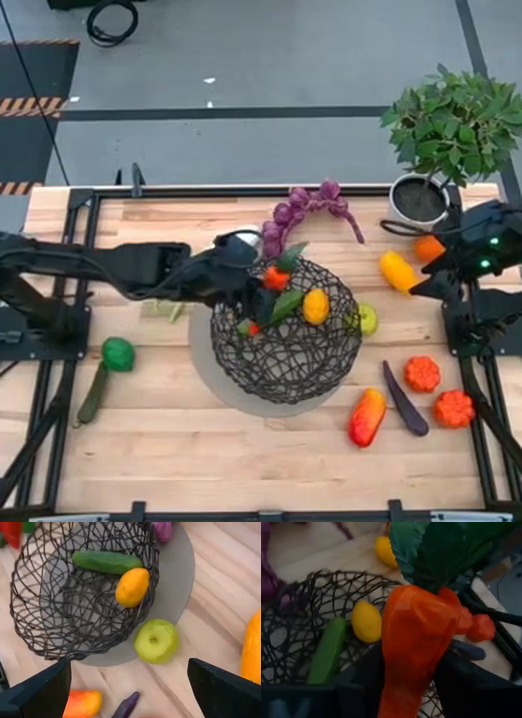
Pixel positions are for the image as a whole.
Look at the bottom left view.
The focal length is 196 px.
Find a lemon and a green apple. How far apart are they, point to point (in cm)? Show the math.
Lemon: at (132, 586), depth ≈ 33.0 cm
Green apple: at (155, 640), depth ≈ 30.3 cm
Gap in the image plane ≈ 9.6 cm
Depth gap = 33.0 − 30.3 = 2.7 cm
Distance = √(gap in the image plane² + depth gap²) = √(9.6² + 2.7²) = 10.0 cm
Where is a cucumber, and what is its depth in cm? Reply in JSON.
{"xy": [106, 562], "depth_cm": 39.5}
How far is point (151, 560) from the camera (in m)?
0.38
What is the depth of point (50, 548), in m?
0.54
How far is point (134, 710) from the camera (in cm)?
35.6
